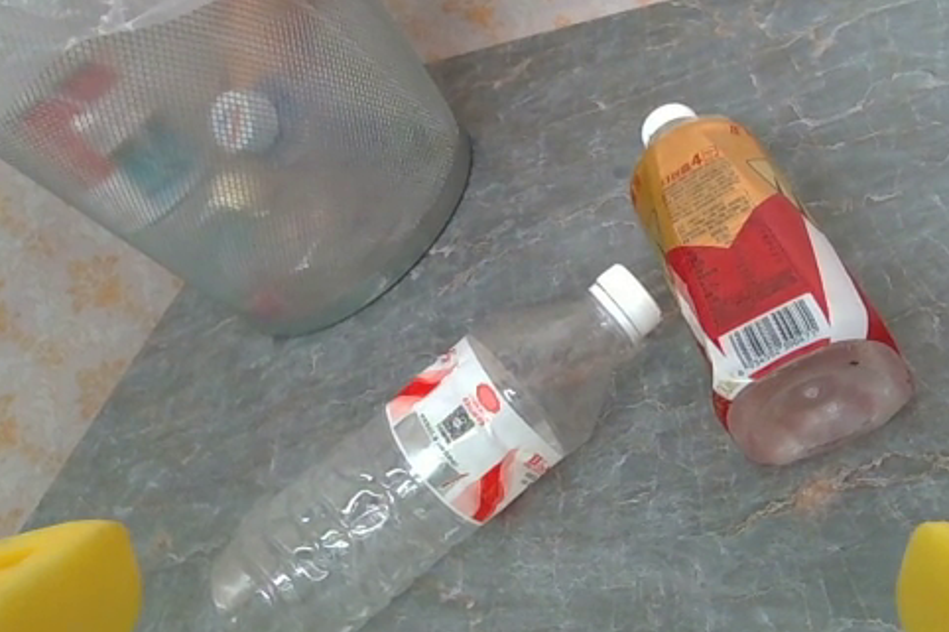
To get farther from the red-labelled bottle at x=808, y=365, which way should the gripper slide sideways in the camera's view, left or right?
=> left
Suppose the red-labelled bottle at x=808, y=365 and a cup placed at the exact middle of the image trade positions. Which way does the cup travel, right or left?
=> right
